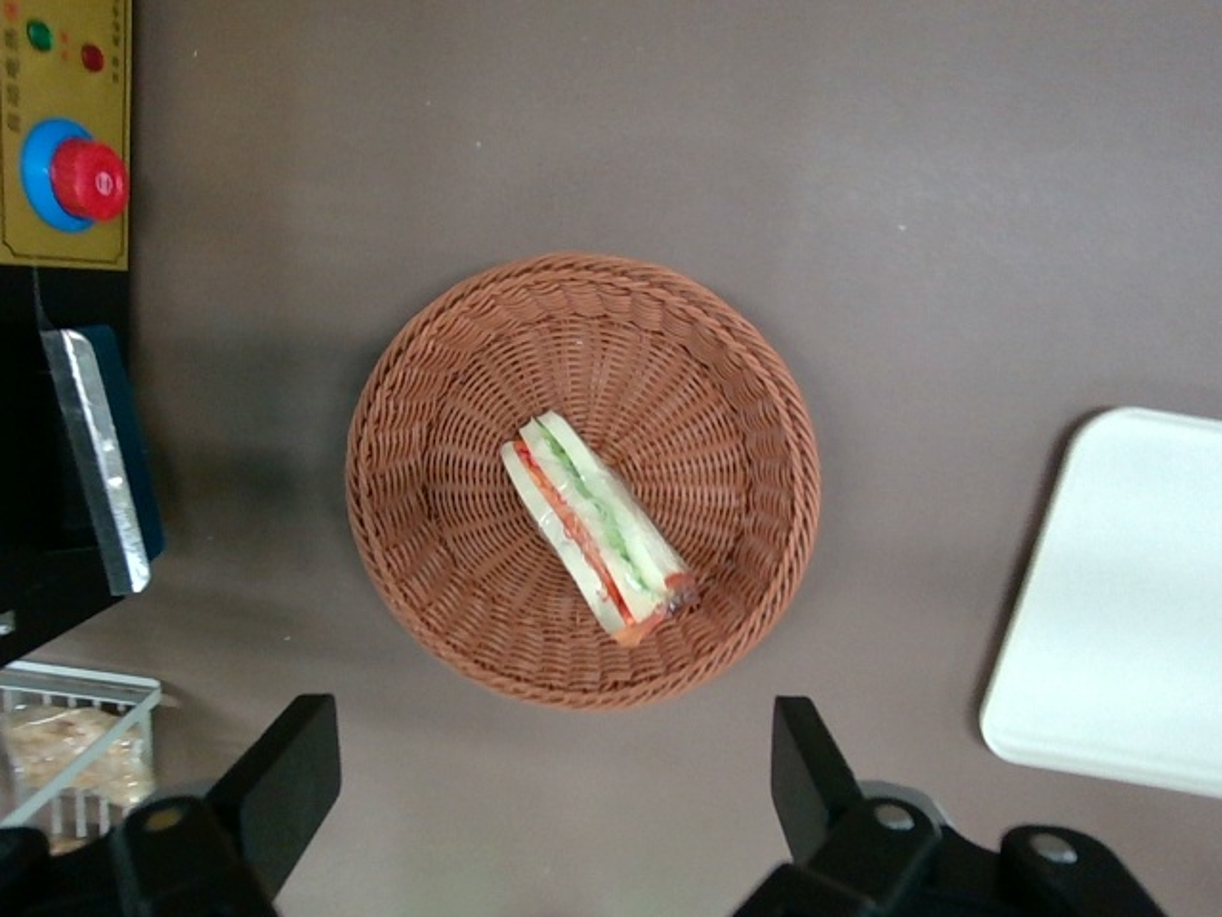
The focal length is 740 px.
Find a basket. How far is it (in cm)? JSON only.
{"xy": [743, 383], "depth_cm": 44.9}
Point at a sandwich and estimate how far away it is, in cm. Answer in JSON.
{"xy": [594, 530], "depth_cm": 42.1}
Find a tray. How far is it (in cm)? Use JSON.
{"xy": [1129, 595], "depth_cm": 50.7}
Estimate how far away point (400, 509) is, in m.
0.491
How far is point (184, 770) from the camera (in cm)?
59.4
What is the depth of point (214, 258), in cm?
48.4
